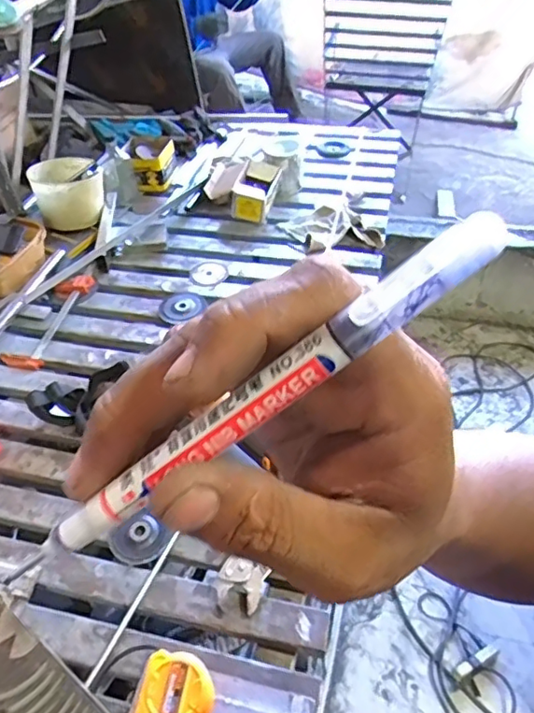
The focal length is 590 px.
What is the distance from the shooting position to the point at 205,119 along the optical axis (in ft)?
5.31

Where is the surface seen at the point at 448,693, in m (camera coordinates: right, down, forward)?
(0.423, 0.786, 1.411)

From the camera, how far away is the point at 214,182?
4.417 feet

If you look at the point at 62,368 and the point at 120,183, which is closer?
the point at 62,368

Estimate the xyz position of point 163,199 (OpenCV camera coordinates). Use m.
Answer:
(-0.260, -0.394, 1.452)

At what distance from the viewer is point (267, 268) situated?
124.0 cm

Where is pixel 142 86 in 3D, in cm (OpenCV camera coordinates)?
(-38.0, -82.3, 174.7)

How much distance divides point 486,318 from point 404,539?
6.991ft

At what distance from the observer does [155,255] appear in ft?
4.13

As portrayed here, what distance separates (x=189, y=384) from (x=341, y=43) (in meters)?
2.45

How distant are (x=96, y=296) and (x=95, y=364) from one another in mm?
192

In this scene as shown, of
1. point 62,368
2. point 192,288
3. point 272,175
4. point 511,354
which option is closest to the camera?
point 62,368

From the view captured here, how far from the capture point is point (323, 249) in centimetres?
125.9

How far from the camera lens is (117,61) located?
66.96 inches

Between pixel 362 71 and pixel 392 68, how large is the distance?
7.11 inches

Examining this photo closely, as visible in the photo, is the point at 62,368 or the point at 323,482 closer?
the point at 323,482

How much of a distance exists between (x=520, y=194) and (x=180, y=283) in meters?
1.54

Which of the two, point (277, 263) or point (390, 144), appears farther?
point (390, 144)

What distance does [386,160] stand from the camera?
1.51 m

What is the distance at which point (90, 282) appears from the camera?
3.940 ft

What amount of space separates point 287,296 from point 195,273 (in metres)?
1.11

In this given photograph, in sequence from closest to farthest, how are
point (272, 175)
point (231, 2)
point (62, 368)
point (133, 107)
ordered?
point (62, 368) < point (272, 175) < point (133, 107) < point (231, 2)

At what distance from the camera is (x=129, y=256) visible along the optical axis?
1.25 m
